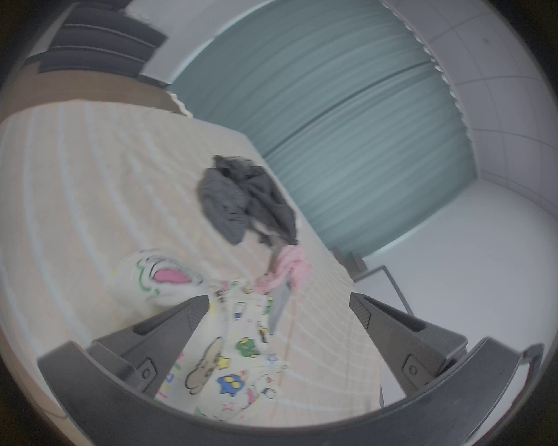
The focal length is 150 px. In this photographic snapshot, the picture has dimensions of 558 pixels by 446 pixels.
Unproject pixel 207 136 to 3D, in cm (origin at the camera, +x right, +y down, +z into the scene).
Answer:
(-33.2, -40.9, 61.1)

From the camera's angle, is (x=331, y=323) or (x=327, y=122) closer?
(x=331, y=323)

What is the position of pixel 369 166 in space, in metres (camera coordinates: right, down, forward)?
(0.948, -0.584, 1.354)

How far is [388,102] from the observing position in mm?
1035

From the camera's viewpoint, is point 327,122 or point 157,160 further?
point 327,122

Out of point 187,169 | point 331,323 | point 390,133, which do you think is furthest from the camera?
point 390,133

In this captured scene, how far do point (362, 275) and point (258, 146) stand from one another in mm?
1888

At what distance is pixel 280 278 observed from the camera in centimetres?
39.9

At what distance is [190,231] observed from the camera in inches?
11.76

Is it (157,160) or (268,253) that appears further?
(268,253)

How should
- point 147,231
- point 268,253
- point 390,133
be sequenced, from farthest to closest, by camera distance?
point 390,133, point 268,253, point 147,231

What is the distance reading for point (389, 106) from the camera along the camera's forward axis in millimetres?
1053

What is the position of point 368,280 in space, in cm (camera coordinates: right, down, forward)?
(103.9, 66.6, 151.5)

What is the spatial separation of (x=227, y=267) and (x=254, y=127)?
1480mm

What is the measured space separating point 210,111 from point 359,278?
8.434 feet

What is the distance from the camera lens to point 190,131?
1.653 feet

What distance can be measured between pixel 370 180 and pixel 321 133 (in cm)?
71.2

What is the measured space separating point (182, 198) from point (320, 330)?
65.2 centimetres

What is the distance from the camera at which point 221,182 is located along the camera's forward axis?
13.64 inches

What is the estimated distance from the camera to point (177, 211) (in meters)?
0.293

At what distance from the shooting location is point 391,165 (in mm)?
1304

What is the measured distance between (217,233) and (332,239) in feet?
5.378

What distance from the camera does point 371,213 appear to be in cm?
156.6
